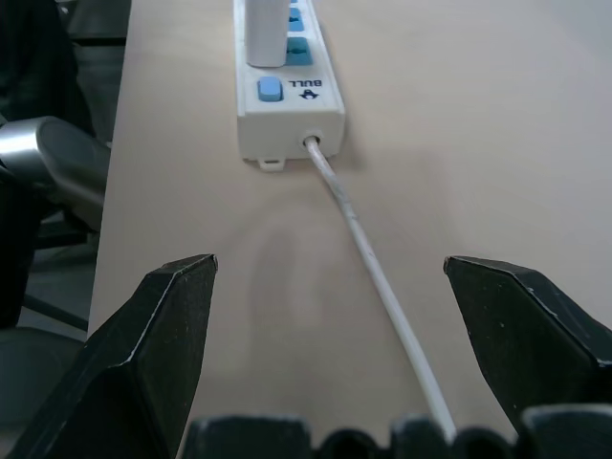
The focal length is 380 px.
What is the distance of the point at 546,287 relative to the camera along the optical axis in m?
0.072

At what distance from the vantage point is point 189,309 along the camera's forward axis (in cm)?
8.0

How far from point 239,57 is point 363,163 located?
0.329ft

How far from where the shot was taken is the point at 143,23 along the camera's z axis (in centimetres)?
32.1

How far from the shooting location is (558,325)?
0.063 meters

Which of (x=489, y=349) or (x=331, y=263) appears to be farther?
(x=331, y=263)

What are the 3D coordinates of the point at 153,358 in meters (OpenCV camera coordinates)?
(-0.024, 0.021, 0.061)

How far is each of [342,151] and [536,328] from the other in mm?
192

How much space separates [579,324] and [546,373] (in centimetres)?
1.0

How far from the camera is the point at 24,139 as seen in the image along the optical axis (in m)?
0.385

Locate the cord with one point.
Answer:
(373, 258)

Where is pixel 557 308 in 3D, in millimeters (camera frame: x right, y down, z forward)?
(46, 14, 67)

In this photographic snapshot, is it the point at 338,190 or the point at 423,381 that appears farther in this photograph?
the point at 338,190

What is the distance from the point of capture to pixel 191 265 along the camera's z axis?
8.3 cm

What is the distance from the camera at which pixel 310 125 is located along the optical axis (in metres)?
0.210

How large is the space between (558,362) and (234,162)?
0.654 ft

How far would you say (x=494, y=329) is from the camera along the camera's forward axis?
8.0cm

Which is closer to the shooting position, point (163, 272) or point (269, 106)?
point (163, 272)
